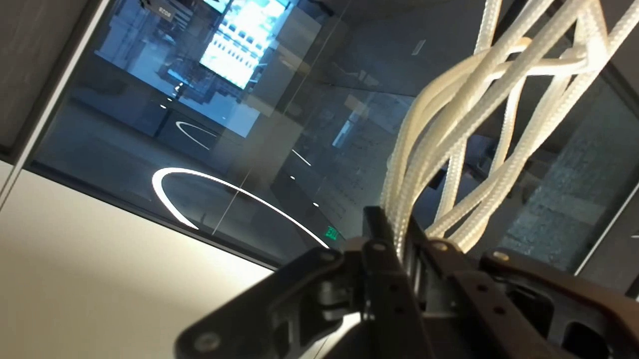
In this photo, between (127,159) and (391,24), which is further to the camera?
(391,24)

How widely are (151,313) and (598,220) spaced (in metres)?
3.637

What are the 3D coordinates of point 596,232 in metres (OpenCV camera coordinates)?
(2.401, 0.449, 3.191)

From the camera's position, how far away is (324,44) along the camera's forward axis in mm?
2921

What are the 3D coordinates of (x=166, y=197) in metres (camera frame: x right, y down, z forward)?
(-1.027, 0.111, 2.445)

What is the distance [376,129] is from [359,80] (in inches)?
18.81

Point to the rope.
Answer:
(459, 130)

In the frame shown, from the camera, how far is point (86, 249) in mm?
2226

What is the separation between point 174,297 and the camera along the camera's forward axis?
8.005 feet

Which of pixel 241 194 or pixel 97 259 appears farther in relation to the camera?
pixel 241 194

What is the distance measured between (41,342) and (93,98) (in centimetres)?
160.8

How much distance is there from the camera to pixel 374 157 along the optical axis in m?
2.918

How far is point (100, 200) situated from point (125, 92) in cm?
67.3

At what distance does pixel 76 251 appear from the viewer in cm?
221.9

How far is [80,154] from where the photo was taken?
7.116 feet

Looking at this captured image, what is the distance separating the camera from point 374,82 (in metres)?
3.030

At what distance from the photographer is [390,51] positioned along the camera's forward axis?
2946 millimetres

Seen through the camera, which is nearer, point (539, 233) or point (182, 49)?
point (182, 49)
